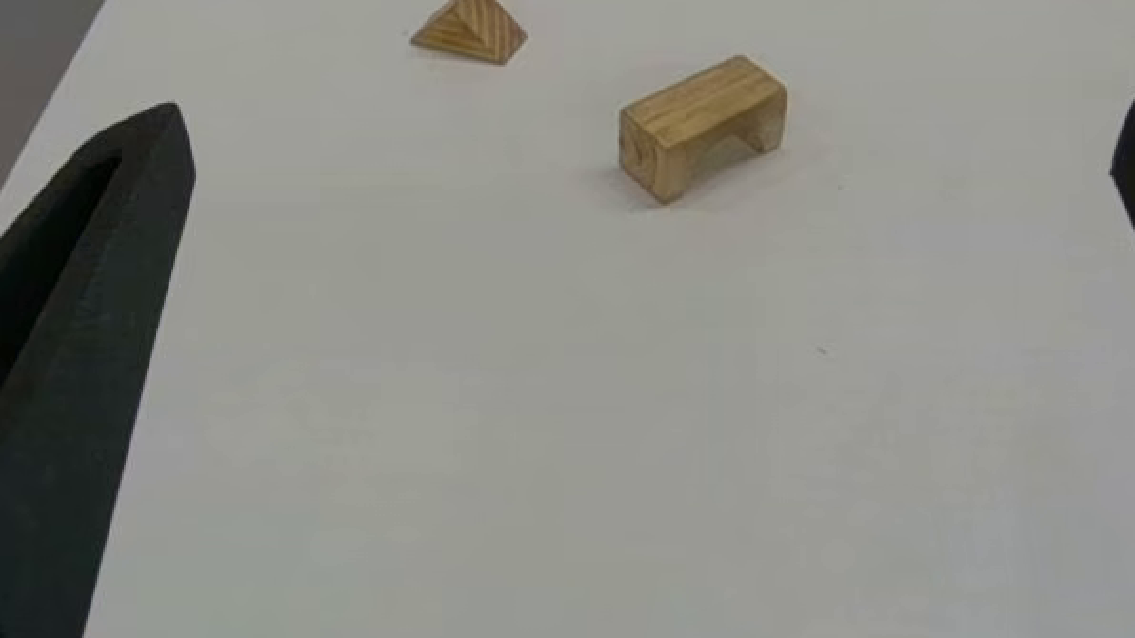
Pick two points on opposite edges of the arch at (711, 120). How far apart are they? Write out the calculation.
True size ≈ 7.0 cm
Endpoints: (621, 168), (781, 84)
Size in the image = √((781 − 621)² + (168 − 84)²) = 181 px
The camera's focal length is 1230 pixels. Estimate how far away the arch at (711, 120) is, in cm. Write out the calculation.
Depth = focal length × true size ÷ size in the image = 1230 × 7.0 ÷ 181 = 47.6 cm
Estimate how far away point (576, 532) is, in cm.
36.6
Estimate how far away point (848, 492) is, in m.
0.376
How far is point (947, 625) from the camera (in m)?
0.343
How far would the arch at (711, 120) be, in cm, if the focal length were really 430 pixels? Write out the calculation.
Depth = focal length × true size ÷ size in the image = 430 × 7.0 ÷ 181 = 16.6 cm
